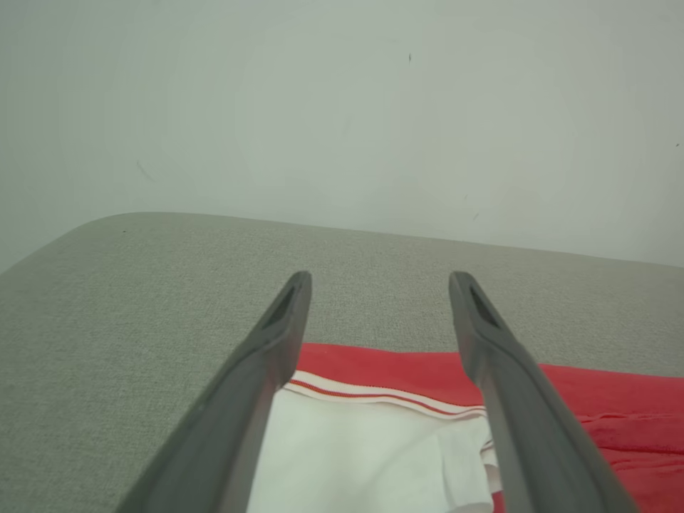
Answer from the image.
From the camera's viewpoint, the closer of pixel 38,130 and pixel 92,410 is pixel 92,410.
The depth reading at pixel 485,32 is 49.3 centimetres.
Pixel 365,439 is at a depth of 19.6 centimetres.
